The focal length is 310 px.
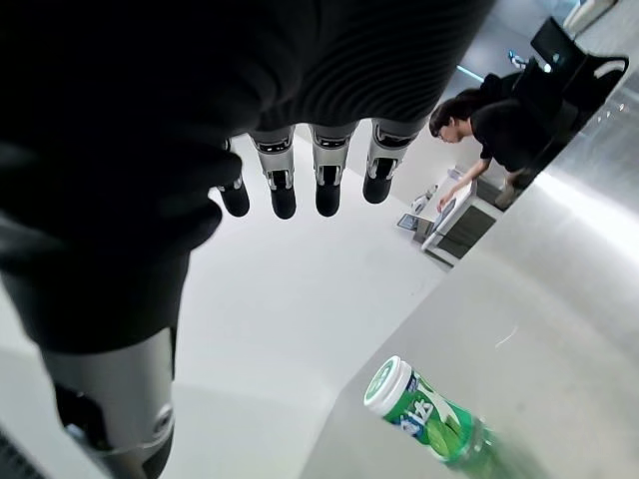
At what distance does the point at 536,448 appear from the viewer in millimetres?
210

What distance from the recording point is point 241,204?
203 millimetres

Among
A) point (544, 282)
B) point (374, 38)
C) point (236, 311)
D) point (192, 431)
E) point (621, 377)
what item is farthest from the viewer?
point (236, 311)

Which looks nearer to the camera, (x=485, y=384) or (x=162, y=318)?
(x=162, y=318)

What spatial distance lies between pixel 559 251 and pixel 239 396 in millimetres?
711

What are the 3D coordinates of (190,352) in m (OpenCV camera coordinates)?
(-0.288, 0.247, 0.801)

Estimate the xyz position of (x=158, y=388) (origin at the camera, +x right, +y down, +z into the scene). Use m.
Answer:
(-0.033, 0.030, 0.072)

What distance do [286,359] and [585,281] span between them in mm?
744

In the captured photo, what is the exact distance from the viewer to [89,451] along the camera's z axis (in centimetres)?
7.0

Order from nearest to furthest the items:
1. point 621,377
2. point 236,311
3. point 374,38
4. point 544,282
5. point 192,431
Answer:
point 374,38 < point 621,377 < point 544,282 < point 192,431 < point 236,311

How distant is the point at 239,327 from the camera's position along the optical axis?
2.973ft

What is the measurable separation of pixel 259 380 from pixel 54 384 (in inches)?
32.34

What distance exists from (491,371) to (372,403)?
0.14m

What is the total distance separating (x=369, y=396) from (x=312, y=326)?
29.68 inches

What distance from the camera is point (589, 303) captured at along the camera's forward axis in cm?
25.4

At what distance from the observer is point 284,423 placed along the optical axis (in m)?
0.77

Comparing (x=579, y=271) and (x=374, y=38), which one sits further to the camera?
(x=579, y=271)

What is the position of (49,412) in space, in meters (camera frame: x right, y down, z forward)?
(-0.432, 0.267, 0.534)

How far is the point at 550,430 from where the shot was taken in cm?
21.0

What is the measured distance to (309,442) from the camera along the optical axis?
0.77 meters

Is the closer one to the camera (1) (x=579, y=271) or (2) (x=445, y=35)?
(2) (x=445, y=35)

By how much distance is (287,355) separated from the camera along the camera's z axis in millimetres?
909

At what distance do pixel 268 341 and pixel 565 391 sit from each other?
2.526 ft
